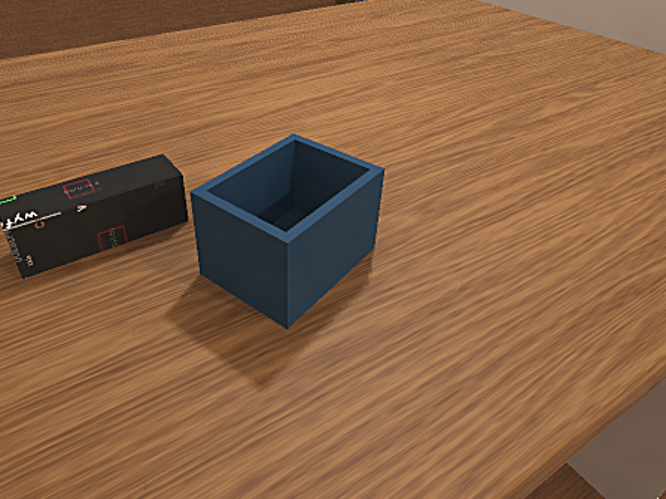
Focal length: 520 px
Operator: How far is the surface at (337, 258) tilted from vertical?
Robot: 0°.
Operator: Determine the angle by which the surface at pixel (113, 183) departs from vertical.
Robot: 90°.
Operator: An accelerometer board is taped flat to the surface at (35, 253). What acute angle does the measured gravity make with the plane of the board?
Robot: 0°.
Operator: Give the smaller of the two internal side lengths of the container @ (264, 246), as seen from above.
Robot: 0.054 m.
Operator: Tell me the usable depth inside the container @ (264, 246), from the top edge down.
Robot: 0.051 m.
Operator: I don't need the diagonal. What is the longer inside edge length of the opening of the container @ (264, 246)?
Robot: 0.073 m.
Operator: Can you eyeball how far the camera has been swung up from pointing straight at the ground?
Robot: 50°.
